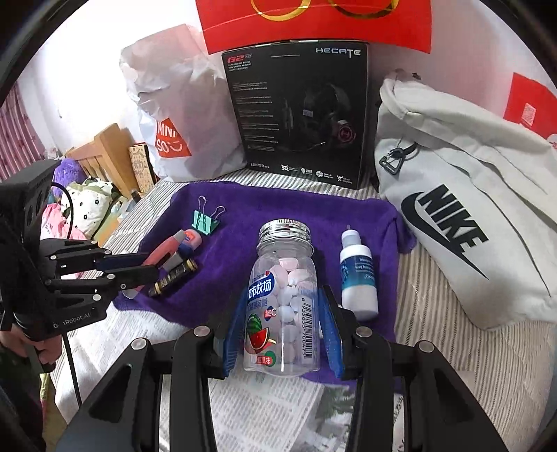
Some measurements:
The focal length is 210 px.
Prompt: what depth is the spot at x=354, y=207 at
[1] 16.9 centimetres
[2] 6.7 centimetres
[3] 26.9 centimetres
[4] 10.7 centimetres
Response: [3]

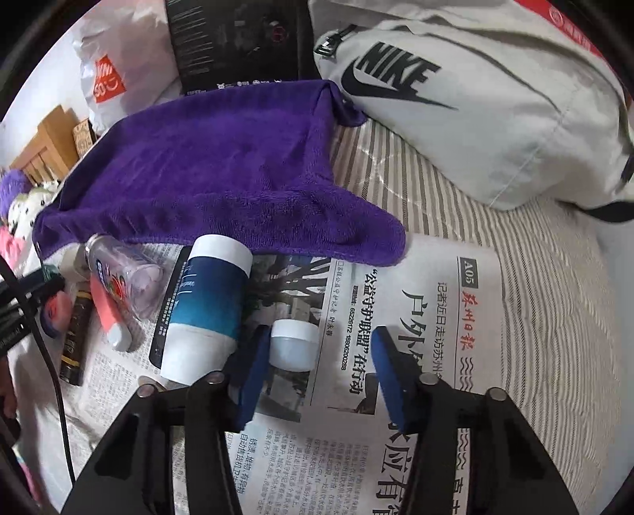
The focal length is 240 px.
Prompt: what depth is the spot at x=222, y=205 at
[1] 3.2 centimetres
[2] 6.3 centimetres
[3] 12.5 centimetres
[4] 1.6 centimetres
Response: [3]

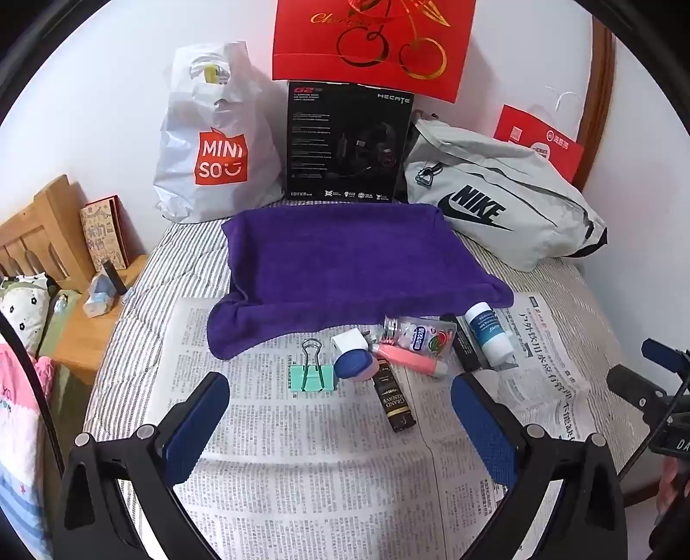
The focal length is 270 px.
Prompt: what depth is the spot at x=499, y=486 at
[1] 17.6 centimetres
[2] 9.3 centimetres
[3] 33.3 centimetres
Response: [1]

